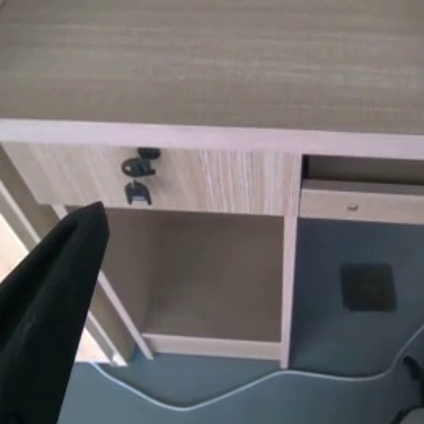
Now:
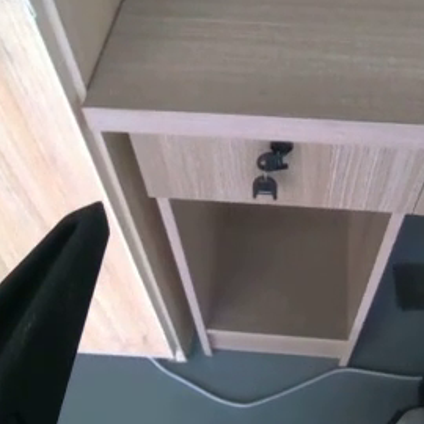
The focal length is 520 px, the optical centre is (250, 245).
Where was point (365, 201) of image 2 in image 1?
[248, 205]
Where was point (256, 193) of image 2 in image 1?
[131, 199]
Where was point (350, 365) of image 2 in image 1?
[291, 367]
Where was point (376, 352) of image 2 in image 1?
[318, 354]
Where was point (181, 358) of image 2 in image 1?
[121, 363]
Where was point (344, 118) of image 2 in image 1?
[197, 123]
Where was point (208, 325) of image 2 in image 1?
[143, 330]
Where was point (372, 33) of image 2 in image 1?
[242, 37]
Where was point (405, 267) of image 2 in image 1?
[351, 268]
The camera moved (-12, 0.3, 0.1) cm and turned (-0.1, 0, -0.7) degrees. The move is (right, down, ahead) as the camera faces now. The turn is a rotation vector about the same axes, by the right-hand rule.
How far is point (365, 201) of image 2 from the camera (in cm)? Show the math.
Same point in image 1: (248, 205)
Lens distortion: small
With the camera's turn undone = (248, 205) rotated by (0.1, 0, 0.7) degrees = (248, 204)
Disparity in x = 248 - 365 = -117 px
Pixels from centre = 248 - 250 = -2 px
Depth = (focal length · move right - pixels from centre · move ahead) / disparity = (520 · (-12) - (-2) · 0.1) / (-117) = (-6240 - (-0.2)) / (-117) = -6239.8 / (-117) = 53.3 cm
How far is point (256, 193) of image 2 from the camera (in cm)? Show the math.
Same point in image 1: (131, 199)
Lens distortion: small
With the camera's turn undone = (131, 199) rotated by (0.1, 0, 0.7) degrees = (132, 197)
Disparity in x = 132 - 256 = -124 px
Pixels from centre = 132 - 250 = -118 px
Depth = (focal length · move right - pixels from centre · move ahead) / disparity = (520 · (-12) - (-118) · 0.1) / (-124) = (-6240 - (-11.8)) / (-124) = -6228.2 / (-124) = 50.2 cm
